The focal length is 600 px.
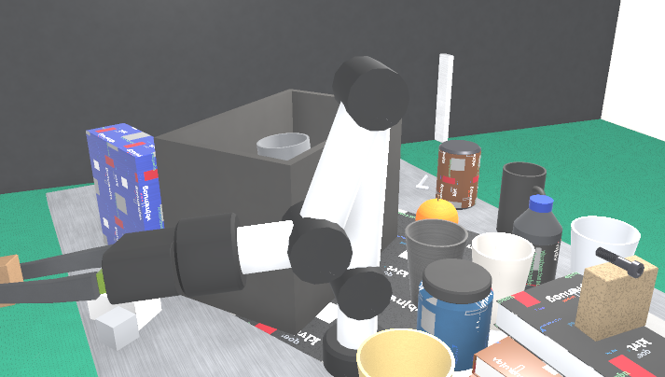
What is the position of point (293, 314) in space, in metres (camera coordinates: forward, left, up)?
(0.714, 0.047, -0.151)

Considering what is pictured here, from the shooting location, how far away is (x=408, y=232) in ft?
2.523

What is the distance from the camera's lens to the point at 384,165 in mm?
575

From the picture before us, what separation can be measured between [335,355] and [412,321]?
147 mm

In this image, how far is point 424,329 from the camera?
2.159 feet

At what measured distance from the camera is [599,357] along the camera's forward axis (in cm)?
55.3

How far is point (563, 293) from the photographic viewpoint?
655 millimetres

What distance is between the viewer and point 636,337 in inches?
22.88

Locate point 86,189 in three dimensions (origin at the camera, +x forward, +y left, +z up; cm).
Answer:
(115.3, 47.2, -0.3)

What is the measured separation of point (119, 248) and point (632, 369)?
473 millimetres

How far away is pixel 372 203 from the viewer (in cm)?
58.1

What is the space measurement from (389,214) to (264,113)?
245mm

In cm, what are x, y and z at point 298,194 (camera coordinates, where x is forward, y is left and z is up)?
(66.7, 3.7, -0.7)

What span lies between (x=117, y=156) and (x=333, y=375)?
41.4cm

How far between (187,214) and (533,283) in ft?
1.523

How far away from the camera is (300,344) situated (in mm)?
708

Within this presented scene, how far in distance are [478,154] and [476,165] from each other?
0.066 feet

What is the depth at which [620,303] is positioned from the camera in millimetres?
569
